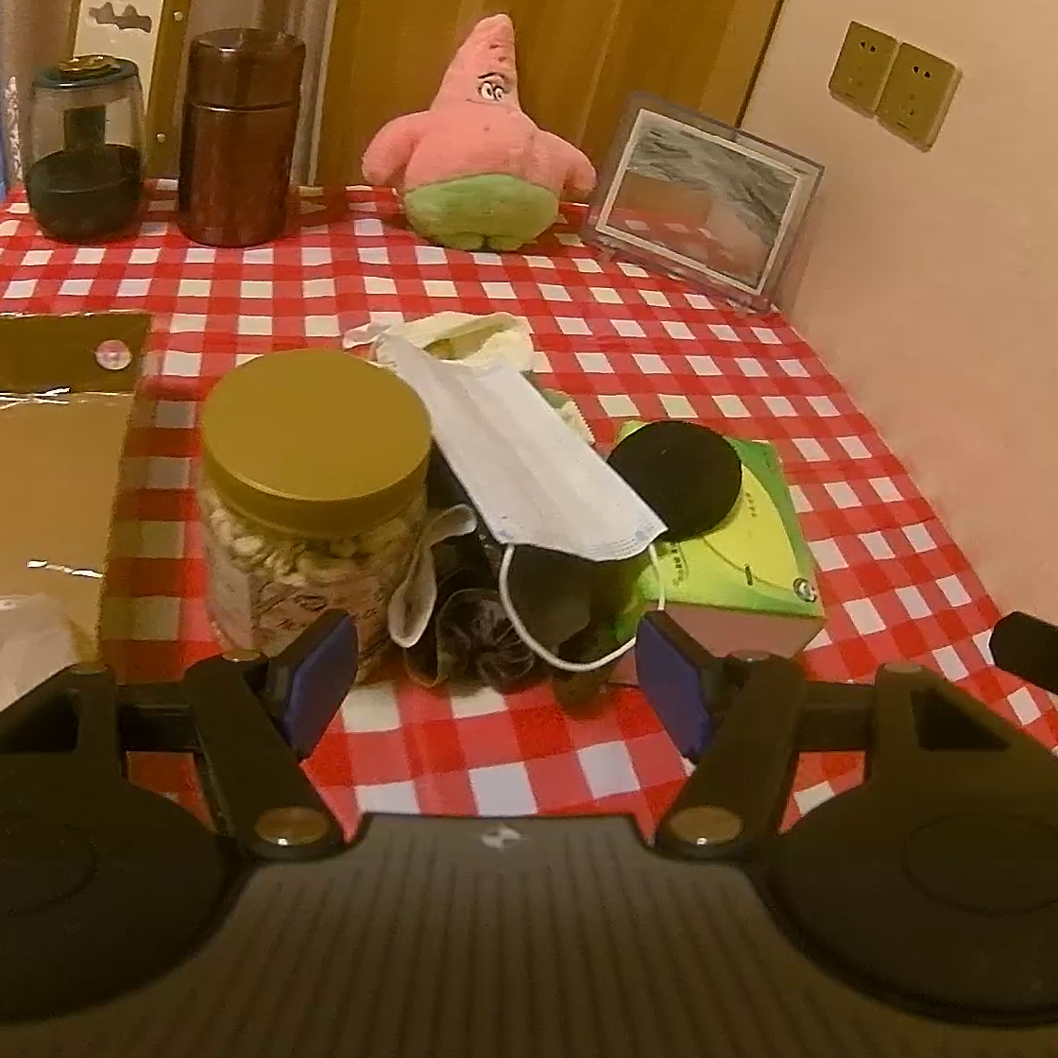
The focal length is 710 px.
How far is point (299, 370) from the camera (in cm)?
28.4
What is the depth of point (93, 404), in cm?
41.4
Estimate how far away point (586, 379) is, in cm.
55.1
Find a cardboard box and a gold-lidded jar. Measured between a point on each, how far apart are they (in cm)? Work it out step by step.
Cardboard box: pixel (741, 586), depth ≈ 30.6 cm
Gold-lidded jar: pixel (315, 440), depth ≈ 25.8 cm
Gap across the image ≈ 19.1 cm
Depth gap = 30.6 - 25.8 = 4.8 cm
Straight-line distance = sqrt(gap across the image^2 + depth gap^2) = sqrt(19.1^2 + 4.8^2) = 19.7 cm
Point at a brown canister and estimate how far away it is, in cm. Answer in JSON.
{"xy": [242, 74], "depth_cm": 50.7}
